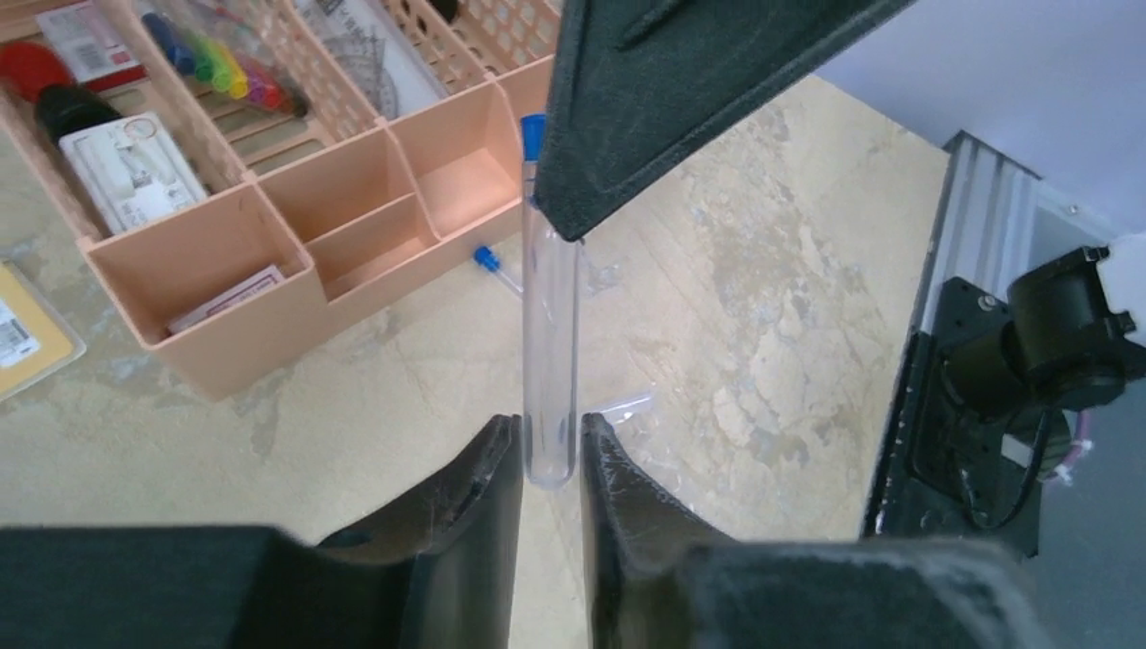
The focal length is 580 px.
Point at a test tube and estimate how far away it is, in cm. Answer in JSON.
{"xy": [550, 262], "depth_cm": 12.0}
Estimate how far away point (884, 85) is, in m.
0.61
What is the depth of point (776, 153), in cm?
53.9
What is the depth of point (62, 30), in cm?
39.1
